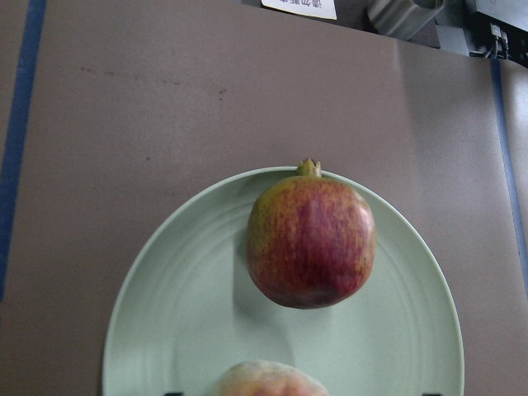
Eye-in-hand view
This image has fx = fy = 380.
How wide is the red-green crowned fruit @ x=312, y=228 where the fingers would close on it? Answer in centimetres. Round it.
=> Roughly 8 centimetres.
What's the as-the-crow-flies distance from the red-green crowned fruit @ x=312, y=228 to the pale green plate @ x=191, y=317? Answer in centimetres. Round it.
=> Close to 9 centimetres.
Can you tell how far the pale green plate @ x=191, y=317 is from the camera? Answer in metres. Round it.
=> 0.23 metres or so.
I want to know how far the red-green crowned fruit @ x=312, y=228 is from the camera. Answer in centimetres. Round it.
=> The depth is 19 centimetres.
